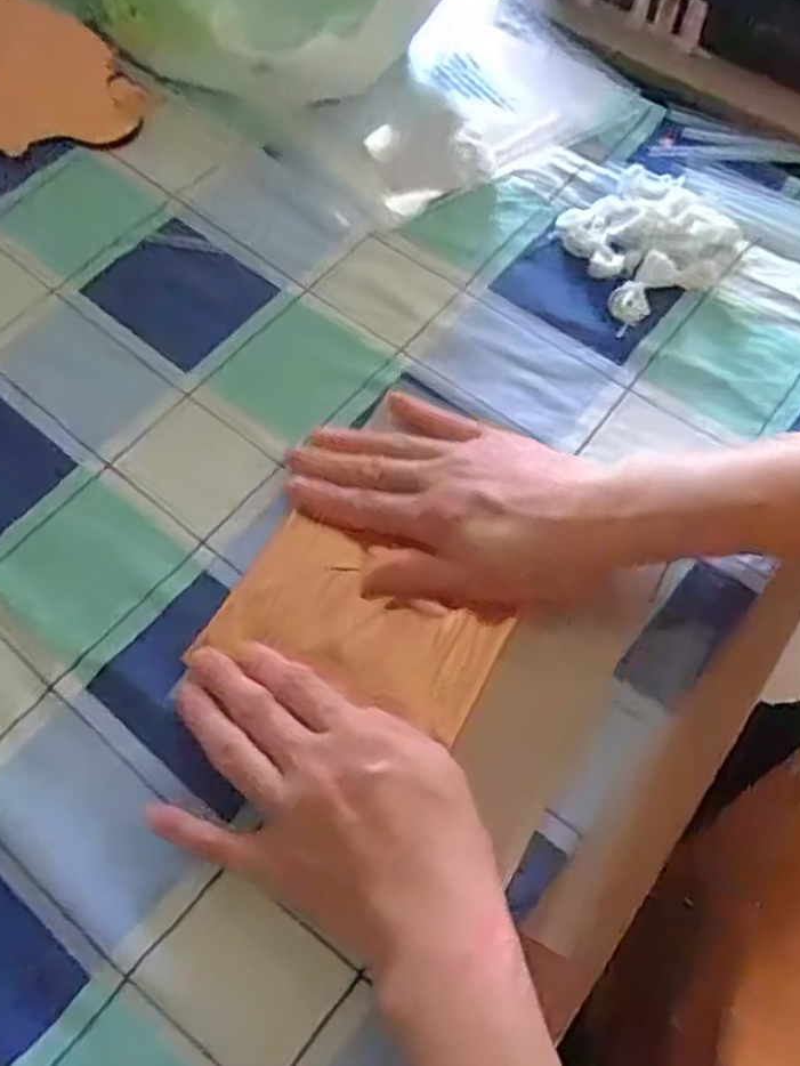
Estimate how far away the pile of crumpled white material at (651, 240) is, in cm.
47.0
